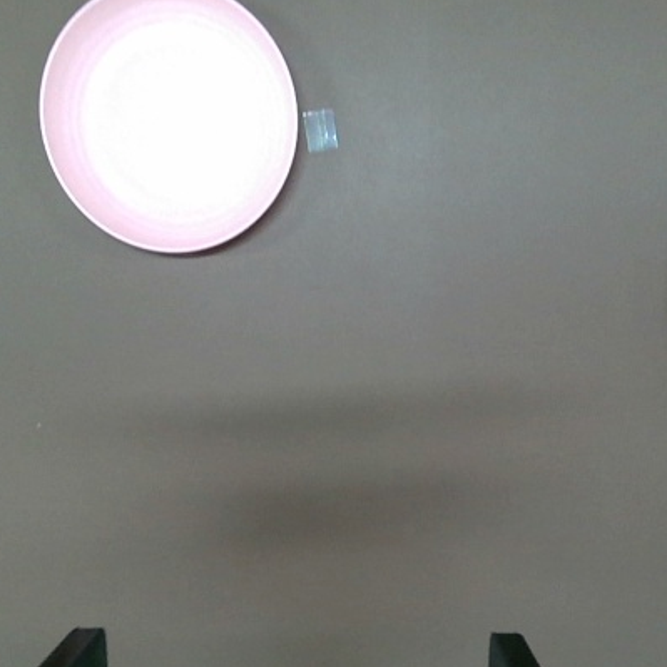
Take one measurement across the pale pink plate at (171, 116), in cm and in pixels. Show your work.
Physical size ≈ 19.6 cm
Opposite edges: (40, 122), (296, 122)
Size in pixels = 296 - 40 = 256 px
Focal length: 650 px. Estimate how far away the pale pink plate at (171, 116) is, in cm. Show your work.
Distance = focal length · physical size / size in pixels = 650 · 19.6 / 256 = 49.8 cm
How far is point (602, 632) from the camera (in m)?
0.61
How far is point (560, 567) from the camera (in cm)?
59.7
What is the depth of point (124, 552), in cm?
59.7
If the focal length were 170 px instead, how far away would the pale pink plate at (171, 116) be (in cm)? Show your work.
Distance = focal length · physical size / size in pixels = 170 · 19.6 / 256 = 13.0 cm
